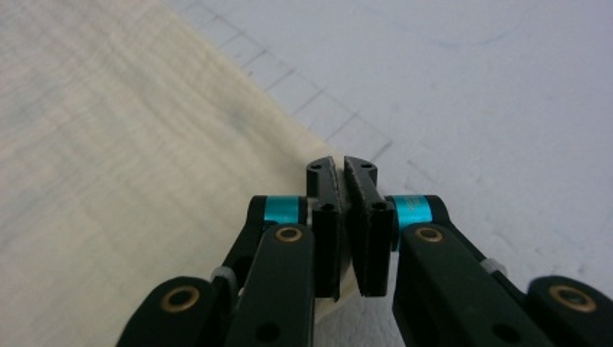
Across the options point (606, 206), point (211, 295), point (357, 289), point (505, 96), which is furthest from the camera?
point (505, 96)

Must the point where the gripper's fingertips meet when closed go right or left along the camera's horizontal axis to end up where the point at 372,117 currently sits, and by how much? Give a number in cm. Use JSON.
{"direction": "right", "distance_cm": 2.0}

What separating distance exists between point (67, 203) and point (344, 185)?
0.11 meters

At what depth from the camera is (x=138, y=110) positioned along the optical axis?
0.14 metres

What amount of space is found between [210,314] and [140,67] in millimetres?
144

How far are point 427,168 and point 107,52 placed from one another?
167mm

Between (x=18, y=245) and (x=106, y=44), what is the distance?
0.11 meters

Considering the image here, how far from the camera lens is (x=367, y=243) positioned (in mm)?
77

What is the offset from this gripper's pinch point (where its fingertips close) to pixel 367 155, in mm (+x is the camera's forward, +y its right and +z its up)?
(15, 16, 14)

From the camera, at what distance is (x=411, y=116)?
135 millimetres

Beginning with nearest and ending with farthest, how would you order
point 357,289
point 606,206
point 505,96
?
point 357,289 < point 606,206 < point 505,96

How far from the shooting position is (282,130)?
0.12 meters

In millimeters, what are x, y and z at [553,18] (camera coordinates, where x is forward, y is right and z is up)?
(160, 127, 79)

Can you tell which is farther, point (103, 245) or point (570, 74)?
point (570, 74)

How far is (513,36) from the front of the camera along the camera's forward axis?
0.15 meters

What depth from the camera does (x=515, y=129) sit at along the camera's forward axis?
0.13m

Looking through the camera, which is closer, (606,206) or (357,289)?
(357,289)

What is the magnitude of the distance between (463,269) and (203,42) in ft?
0.51

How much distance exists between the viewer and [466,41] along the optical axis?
0.15 metres

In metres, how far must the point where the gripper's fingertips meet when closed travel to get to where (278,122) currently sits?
0.03

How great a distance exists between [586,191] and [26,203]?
0.21m

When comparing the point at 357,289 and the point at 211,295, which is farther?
the point at 357,289

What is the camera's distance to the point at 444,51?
0.15m

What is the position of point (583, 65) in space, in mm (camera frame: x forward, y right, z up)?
(145, 128, 50)

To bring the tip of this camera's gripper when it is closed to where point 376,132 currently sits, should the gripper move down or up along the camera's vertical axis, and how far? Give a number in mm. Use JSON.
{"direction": "up", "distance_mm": 24}

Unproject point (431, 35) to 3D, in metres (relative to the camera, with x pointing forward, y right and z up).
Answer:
(0.158, 0.063, 0.069)

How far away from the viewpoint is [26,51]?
165mm
